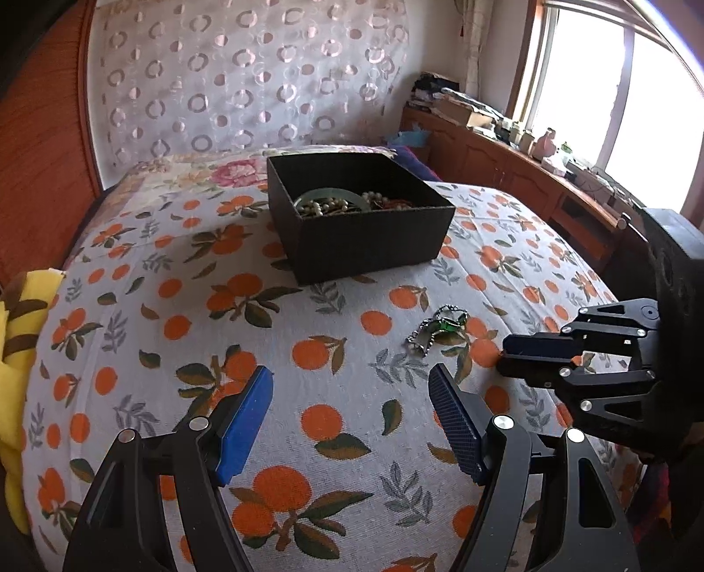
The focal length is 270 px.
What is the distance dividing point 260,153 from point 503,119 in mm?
1599

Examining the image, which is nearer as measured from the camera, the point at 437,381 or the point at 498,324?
the point at 437,381

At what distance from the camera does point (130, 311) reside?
0.505ft

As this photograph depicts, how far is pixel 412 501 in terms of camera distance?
10.4 cm

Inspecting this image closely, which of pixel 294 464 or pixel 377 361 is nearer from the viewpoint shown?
pixel 294 464

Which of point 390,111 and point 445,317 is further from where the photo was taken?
point 390,111

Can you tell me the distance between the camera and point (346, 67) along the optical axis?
4.705 ft

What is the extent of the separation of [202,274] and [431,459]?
0.660 feet

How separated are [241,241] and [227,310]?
0.078 metres

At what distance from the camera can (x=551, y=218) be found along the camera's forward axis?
3.368ft

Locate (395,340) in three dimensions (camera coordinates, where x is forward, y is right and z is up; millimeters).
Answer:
(172, 28, -27)

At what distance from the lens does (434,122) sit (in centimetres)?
158.5

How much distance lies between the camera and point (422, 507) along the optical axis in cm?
10.2

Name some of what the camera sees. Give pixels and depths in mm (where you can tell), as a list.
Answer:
- black jewelry box (359, 219): 168 mm
- yellow plush toy (17, 334)
- green stone (435, 328): 179 mm
- green bangle (328, 193)
- floral quilt (198, 175): 899 mm
- orange-print bedspread (185, 308): 165 mm

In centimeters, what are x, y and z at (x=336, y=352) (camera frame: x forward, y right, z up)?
(16.1, -0.9, -3.2)

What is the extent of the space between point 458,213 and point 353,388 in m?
0.269

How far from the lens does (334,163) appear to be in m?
0.253

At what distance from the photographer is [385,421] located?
13.4 centimetres
